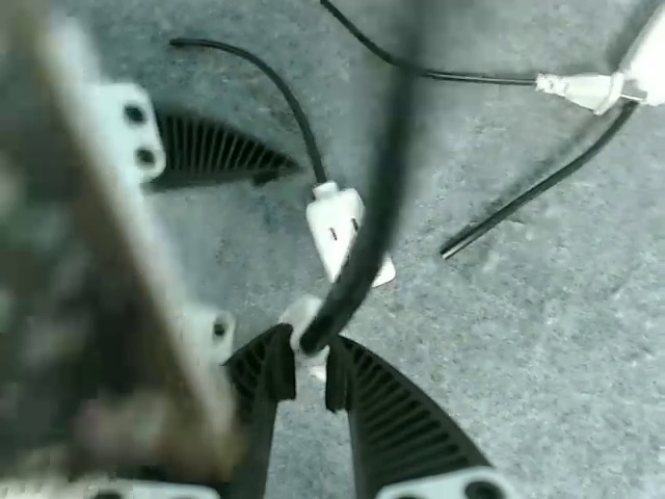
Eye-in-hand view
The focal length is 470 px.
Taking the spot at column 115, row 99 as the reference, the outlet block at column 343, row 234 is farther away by 4 inches.
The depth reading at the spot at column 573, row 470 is 9 inches.
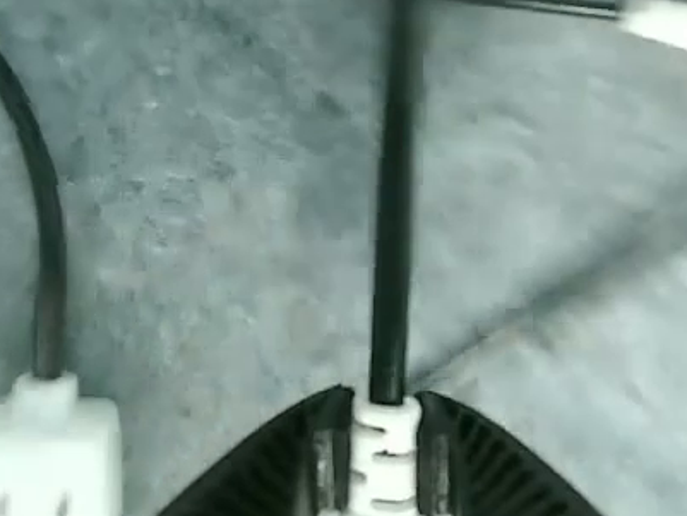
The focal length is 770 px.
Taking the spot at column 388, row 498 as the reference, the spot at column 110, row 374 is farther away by 2 inches.
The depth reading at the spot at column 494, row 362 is 7 inches.
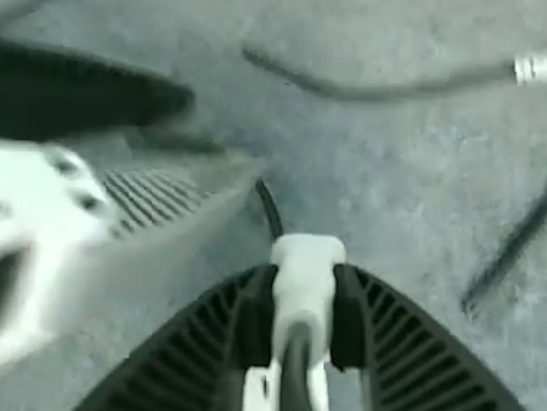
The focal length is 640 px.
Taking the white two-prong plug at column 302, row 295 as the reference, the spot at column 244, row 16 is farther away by 7 inches.
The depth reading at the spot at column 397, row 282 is 9 inches.
